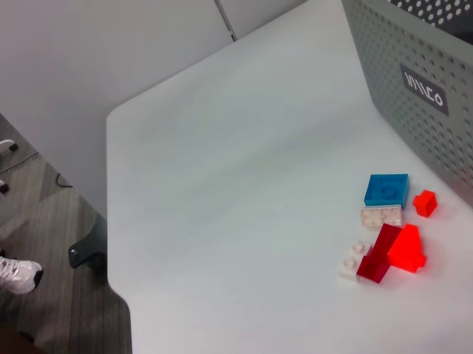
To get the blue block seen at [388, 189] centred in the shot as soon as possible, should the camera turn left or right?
right
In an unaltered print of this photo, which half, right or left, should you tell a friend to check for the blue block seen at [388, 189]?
right
